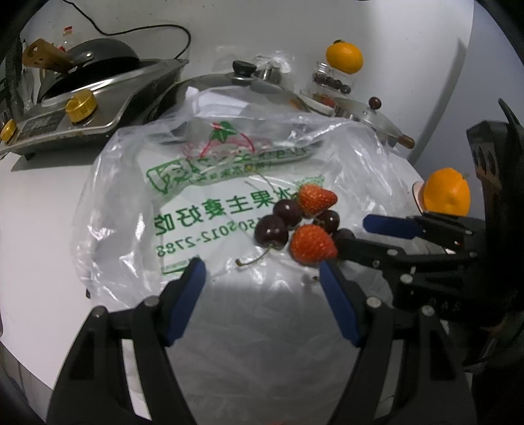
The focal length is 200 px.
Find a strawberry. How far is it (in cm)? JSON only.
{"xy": [311, 245], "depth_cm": 14.8}
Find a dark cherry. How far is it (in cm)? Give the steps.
Location: (288, 210)
Edges: (278, 201), (299, 222)
Apparent size = sqrt((299 - 278)^2 + (222 - 201)^2) = 30 px
Real size ≈ 2.7 cm
Depth = focal length * real size / apparent size = 200 * 2.7 / 30 = 18.0 cm
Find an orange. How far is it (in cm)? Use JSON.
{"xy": [344, 56], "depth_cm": 34.0}
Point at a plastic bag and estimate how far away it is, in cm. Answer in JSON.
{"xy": [262, 353], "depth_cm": 11.0}
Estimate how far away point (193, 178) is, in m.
0.194
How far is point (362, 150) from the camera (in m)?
0.190
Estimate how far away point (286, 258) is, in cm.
16.4
